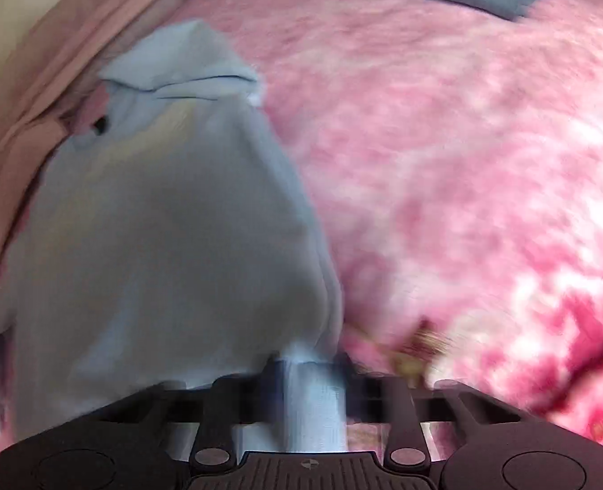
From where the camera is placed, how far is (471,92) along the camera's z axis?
186 millimetres

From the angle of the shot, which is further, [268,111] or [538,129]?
[268,111]

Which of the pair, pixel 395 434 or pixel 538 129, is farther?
pixel 538 129

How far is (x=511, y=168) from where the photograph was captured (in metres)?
0.16

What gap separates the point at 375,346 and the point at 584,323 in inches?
4.30

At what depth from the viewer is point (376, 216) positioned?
0.18 m

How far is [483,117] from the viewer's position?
0.577 ft

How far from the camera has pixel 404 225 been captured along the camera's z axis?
0.568 ft

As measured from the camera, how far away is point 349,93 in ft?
0.75

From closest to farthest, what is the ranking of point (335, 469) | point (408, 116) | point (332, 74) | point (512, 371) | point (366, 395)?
point (335, 469), point (366, 395), point (512, 371), point (408, 116), point (332, 74)

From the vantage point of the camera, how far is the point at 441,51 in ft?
0.69

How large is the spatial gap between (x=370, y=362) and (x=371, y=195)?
0.09 metres

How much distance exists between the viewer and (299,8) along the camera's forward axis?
0.33m

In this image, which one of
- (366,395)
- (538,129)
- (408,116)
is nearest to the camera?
(366,395)

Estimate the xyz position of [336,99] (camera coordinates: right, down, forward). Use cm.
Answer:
(2.5, -11.0, 23.2)

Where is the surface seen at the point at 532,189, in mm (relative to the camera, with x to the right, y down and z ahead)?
(125, -34, 148)

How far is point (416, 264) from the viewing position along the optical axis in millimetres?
162

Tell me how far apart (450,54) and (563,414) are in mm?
246

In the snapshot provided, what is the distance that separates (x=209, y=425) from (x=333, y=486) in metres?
0.03

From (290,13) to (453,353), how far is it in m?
0.39

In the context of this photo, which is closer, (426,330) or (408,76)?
(426,330)

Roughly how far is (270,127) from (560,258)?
0.21 metres

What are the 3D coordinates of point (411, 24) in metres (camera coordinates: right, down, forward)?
(0.095, -0.199, 0.236)
